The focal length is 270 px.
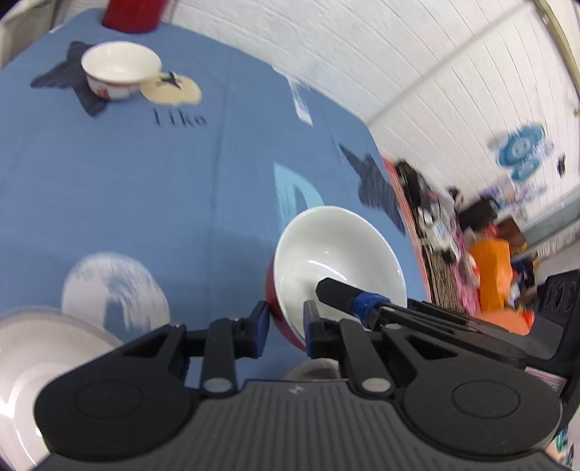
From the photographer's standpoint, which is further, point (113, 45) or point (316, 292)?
point (113, 45)

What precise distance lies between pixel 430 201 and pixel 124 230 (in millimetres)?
980

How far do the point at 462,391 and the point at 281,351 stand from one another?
0.774 ft

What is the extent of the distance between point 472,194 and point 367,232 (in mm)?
1352

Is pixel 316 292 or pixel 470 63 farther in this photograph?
pixel 470 63

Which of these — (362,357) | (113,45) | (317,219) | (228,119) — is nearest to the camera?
(362,357)

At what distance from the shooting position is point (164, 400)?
1.93 inches

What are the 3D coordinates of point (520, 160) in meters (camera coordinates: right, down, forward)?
(1.098, -0.404, 0.967)

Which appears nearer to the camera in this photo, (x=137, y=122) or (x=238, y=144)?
(x=137, y=122)

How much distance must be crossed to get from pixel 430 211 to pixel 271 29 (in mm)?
803

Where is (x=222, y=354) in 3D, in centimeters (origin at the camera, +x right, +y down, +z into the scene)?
(-2.3, 3.4, 7.3)

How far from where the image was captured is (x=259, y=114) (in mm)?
435

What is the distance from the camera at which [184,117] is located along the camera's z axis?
0.322 metres

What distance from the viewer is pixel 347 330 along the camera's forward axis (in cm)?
9.3

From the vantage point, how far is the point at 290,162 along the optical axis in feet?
1.386

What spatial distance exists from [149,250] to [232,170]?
158 mm

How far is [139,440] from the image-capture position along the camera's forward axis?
36 mm

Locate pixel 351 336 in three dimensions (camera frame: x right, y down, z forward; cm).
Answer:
(1.8, 3.3, 8.8)

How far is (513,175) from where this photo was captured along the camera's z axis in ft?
3.542

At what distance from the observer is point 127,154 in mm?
246

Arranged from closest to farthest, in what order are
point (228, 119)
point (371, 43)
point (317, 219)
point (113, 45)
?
point (317, 219) < point (113, 45) < point (228, 119) < point (371, 43)

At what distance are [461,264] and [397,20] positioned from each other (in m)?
0.931

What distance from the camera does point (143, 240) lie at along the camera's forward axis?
0.225 meters
